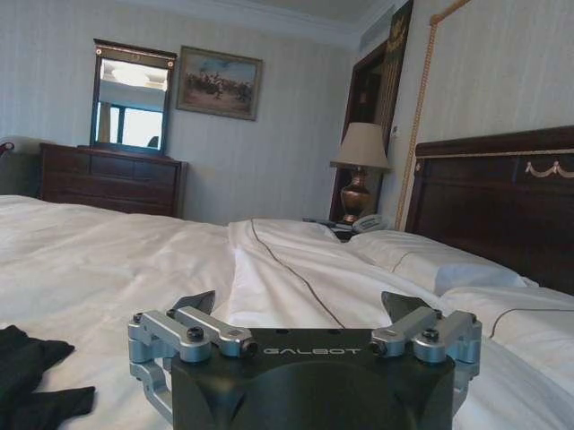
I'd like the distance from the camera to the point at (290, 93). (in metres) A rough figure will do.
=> 3.7
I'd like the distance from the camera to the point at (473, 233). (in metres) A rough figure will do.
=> 1.6
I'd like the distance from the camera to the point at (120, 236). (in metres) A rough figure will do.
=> 1.2
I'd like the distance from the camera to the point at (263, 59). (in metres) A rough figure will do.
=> 3.6
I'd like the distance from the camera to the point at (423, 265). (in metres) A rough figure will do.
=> 1.3
